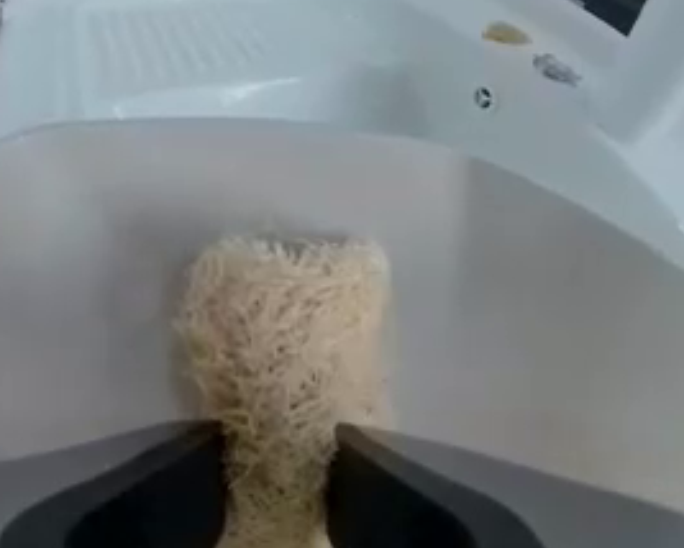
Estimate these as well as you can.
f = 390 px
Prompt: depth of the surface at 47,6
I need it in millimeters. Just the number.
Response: 267

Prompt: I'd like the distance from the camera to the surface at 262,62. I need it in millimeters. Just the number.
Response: 304

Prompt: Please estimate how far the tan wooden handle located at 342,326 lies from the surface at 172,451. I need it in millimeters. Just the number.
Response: Not visible.

